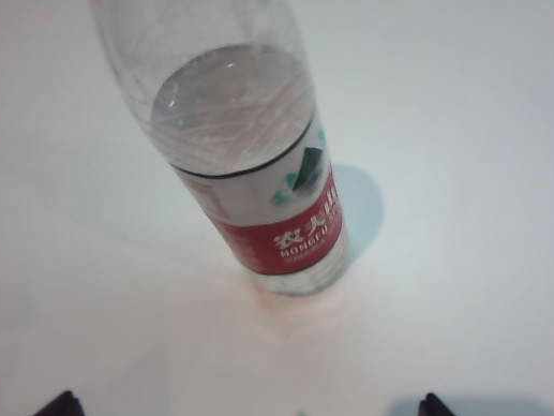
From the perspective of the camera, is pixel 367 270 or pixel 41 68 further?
pixel 41 68

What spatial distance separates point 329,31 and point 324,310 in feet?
0.742

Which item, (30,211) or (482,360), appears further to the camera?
(30,211)

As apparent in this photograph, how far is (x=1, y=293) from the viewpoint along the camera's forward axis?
32.7cm

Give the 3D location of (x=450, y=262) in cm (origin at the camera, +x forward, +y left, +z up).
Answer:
(26.7, -9.7, -3.0)

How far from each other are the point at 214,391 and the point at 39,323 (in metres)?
0.126

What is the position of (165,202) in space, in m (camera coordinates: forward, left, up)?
(0.335, 0.075, 0.004)

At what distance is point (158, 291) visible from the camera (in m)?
0.301

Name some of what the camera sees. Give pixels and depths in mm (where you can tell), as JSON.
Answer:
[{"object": "water", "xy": [230, 106]}, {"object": "bottle", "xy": [240, 138], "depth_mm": 162}]

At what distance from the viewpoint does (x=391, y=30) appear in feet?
1.211

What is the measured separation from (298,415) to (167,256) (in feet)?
0.420

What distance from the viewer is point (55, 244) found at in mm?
338

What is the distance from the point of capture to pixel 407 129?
32.0 centimetres

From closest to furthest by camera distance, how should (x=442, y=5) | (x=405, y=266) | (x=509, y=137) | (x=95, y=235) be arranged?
1. (x=405, y=266)
2. (x=509, y=137)
3. (x=95, y=235)
4. (x=442, y=5)

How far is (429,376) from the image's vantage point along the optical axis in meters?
0.239

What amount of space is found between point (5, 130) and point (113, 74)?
0.097 metres

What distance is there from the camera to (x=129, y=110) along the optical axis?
0.389 m

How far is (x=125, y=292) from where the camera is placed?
0.306m
